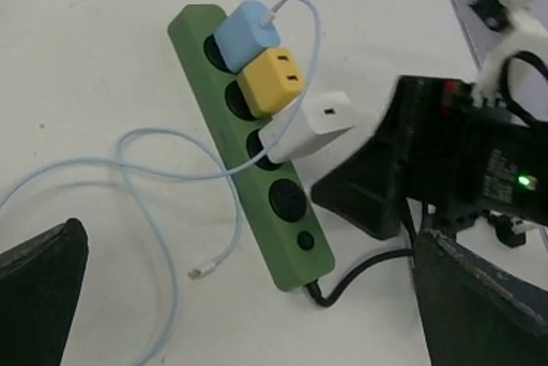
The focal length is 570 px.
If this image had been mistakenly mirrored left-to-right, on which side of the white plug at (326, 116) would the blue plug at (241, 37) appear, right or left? right
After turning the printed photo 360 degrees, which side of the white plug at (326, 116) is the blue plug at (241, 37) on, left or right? left
